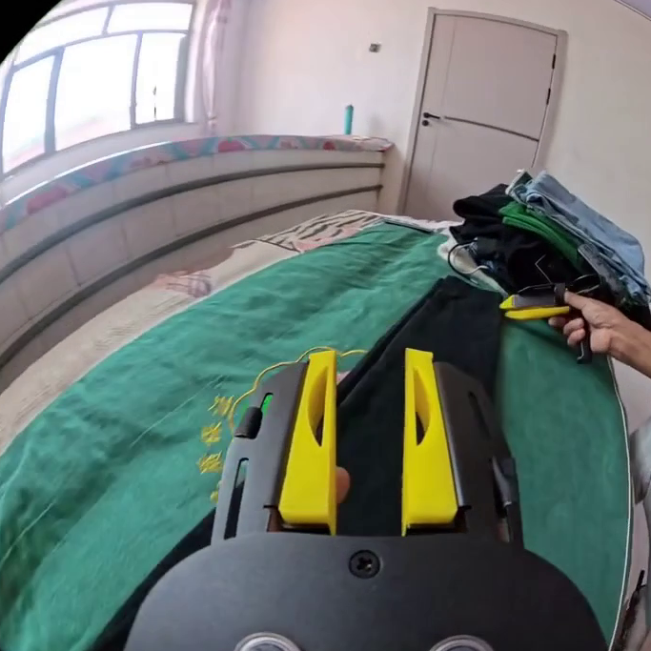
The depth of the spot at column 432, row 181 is 101in.
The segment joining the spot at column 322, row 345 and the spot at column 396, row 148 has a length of 120in.
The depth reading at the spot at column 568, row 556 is 6in.
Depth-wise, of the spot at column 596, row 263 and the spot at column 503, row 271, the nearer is the spot at column 596, row 263.
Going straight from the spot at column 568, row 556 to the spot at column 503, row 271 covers 27in.
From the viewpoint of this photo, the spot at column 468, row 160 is 89in away.
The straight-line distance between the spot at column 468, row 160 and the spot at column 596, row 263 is 101in.
